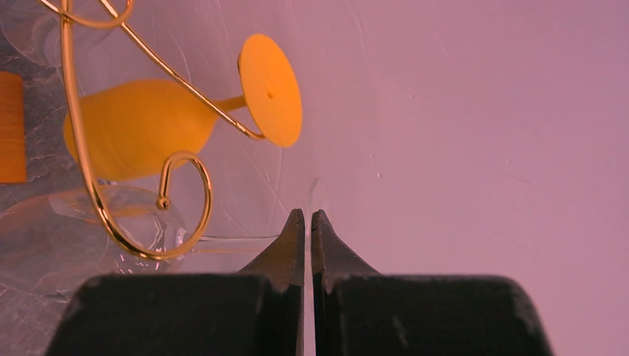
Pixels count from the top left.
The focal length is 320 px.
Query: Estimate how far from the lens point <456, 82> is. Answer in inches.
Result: Close to 10.9 inches.
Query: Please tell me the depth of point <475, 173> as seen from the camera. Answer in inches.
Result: Roughly 11.5 inches from the viewpoint.
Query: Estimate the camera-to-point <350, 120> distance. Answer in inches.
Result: Looks like 12.8 inches.
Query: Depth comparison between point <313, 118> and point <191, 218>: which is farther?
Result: Point <191, 218> is further away.
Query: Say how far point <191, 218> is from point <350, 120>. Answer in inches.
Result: 10.4 inches or so.
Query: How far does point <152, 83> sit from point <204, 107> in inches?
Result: I get 1.9 inches.
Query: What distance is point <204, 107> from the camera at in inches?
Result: Maybe 9.4 inches.
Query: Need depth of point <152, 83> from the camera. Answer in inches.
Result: About 9.6 inches.
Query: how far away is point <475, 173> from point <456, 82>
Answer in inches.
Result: My estimate is 3.3 inches.
